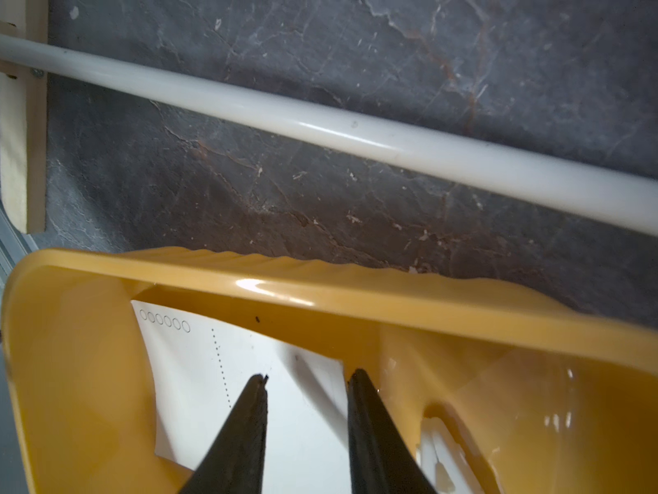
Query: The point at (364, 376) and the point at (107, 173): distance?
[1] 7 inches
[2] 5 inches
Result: 1
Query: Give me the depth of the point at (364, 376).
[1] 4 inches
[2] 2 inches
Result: 1
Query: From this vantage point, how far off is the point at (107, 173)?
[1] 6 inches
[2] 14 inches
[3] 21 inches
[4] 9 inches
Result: 1
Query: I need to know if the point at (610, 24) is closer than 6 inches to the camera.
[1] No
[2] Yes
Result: 2
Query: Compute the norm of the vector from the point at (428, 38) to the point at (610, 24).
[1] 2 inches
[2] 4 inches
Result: 1
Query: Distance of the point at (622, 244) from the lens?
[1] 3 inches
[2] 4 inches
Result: 2
